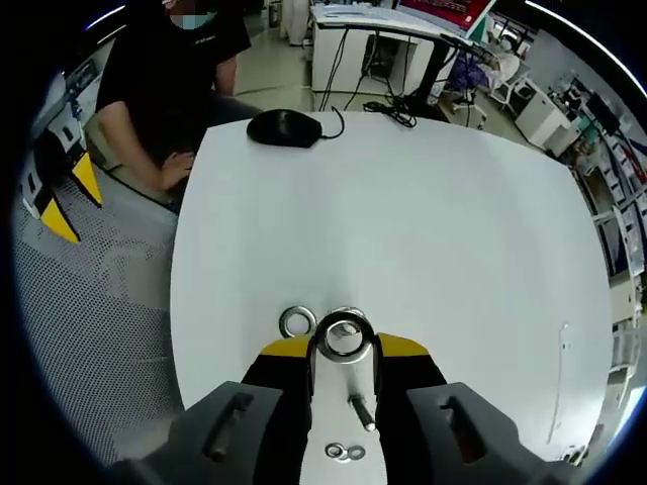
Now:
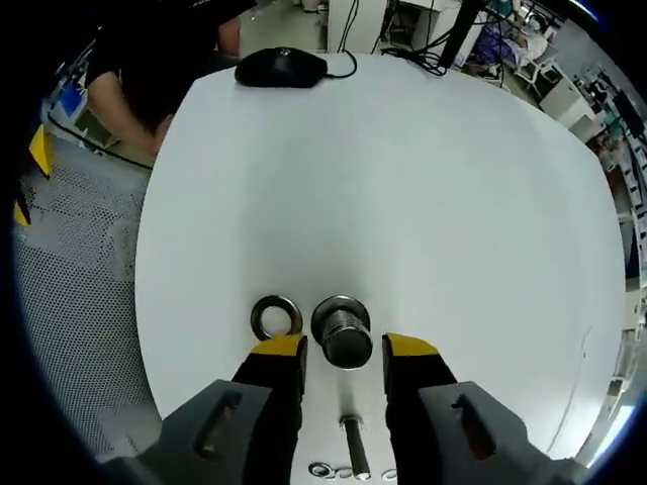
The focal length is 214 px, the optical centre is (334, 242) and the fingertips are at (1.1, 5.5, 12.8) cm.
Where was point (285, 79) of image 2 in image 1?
[288, 139]
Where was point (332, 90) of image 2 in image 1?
[326, 149]
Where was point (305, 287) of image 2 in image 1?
[318, 300]
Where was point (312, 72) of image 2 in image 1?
[309, 132]
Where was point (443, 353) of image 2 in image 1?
[432, 354]
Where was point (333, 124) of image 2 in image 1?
[328, 180]
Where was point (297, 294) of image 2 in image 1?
[312, 305]
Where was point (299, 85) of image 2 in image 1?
[299, 145]
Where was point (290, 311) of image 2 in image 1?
[308, 318]
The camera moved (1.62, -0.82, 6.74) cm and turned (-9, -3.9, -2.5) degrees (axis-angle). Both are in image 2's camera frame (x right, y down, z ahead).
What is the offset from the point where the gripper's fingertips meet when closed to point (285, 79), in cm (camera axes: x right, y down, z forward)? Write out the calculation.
Same point in image 1: (288, 139)
Lens distortion: too large to triangulate
Depth by eye ≈ 17.7 cm
Right of the camera ≈ -5.3 cm
Down from the camera ≈ -17.7 cm
Offset = (right, down, depth) − fingertips = (-5.3, -17.7, 17.7) − (1.1, 5.5, 12.8) = (-6.4, -23.2, 4.9) cm
If I closed now, would that point be between the fingertips? no
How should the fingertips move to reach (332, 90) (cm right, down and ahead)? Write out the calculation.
Same point in image 1: (326, 149)
Lens distortion: too large to triangulate
Depth by eye ≈ 19.1 cm
Right of the camera ≈ -0.2 cm
Down from the camera ≈ -16.7 cm
Offset = (right, down, depth) − fingertips = (-0.2, -16.7, 19.1) − (1.1, 5.5, 12.8) = (-1.3, -22.2, 6.3) cm
If I closed now, would that point be between the fingertips? no
